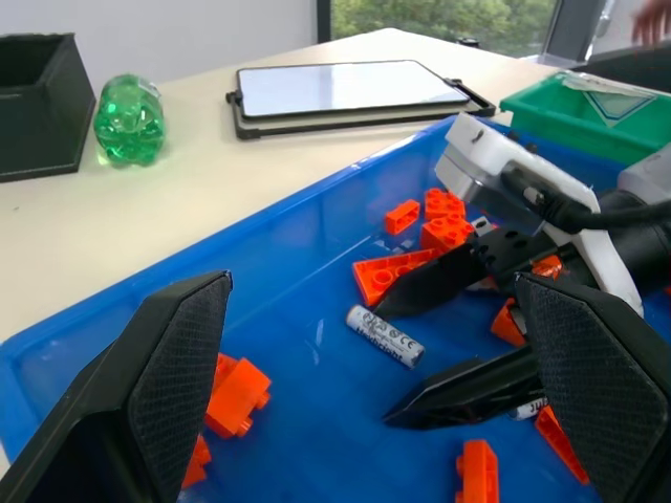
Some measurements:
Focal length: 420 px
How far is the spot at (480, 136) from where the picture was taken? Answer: approx. 6.1 in
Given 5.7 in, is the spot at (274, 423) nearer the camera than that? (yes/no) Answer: no
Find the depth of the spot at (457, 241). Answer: approx. 10.7 in
